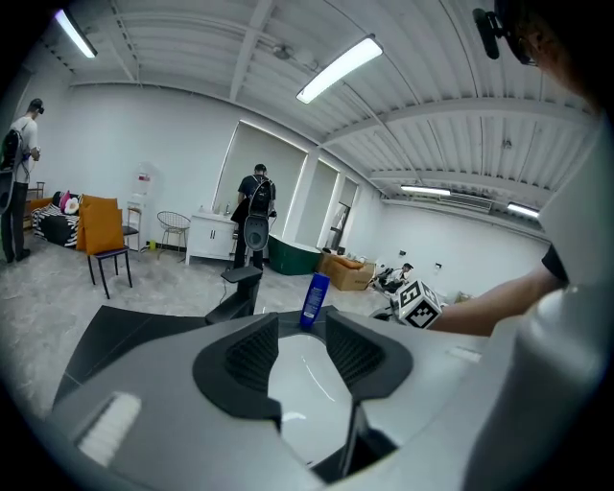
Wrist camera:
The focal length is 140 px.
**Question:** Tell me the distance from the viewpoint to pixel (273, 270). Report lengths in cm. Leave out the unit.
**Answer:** 280.9

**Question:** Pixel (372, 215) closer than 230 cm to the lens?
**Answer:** No.

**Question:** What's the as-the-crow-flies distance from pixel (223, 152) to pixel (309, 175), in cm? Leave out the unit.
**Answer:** 187.7

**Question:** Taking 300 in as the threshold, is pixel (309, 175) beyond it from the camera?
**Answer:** No.

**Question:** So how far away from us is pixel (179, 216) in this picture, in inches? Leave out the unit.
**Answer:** 81.0

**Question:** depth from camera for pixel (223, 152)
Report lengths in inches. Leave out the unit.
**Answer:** 84.9

